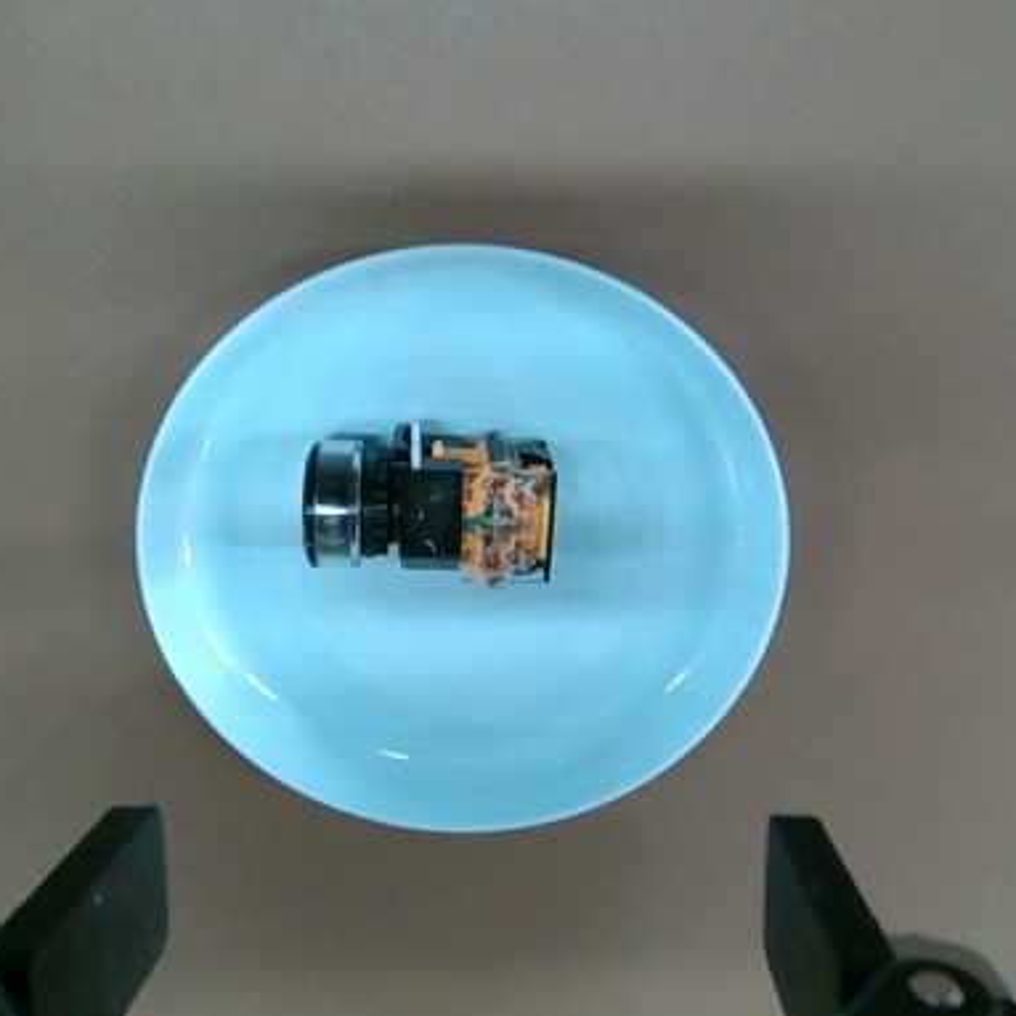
Q: how wide the light blue plate @ 415,698 is? Reply in plain English.
A: 18.4 centimetres, roughly.
Q: Depth of the light blue plate @ 415,698 from the viewer? Reply in plain English.
A: It's 32.8 centimetres away.
